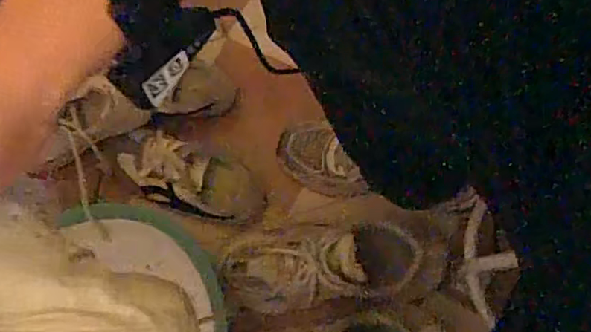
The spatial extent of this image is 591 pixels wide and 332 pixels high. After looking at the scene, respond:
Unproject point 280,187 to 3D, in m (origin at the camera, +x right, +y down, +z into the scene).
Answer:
(-0.021, 0.030, 0.812)

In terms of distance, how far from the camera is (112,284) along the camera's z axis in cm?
34.7

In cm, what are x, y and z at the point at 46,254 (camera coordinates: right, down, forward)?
(-14.3, 5.1, 33.8)

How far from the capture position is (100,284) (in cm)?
34.3

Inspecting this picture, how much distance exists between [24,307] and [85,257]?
0.05 metres

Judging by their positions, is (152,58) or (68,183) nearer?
(152,58)

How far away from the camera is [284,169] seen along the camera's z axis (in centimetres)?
79.4

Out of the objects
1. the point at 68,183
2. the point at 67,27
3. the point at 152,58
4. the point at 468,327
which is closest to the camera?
the point at 67,27

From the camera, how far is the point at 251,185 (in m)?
0.81

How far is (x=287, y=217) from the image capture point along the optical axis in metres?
0.81

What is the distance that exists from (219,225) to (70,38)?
1.683 ft

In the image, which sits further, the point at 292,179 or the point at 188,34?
the point at 292,179

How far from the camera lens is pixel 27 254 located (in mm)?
332

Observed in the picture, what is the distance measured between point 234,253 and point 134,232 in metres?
0.14

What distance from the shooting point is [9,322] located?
31.1 centimetres

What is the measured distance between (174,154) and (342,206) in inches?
9.45

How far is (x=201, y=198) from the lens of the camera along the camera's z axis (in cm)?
78.9

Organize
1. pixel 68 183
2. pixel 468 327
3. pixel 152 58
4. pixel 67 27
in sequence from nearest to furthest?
1. pixel 67 27
2. pixel 152 58
3. pixel 468 327
4. pixel 68 183

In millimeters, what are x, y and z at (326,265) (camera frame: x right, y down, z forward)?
(36, 116, 677)

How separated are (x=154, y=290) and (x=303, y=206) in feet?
1.51

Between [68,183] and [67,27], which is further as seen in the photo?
[68,183]

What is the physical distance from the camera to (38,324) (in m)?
0.32

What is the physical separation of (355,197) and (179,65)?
49.5cm
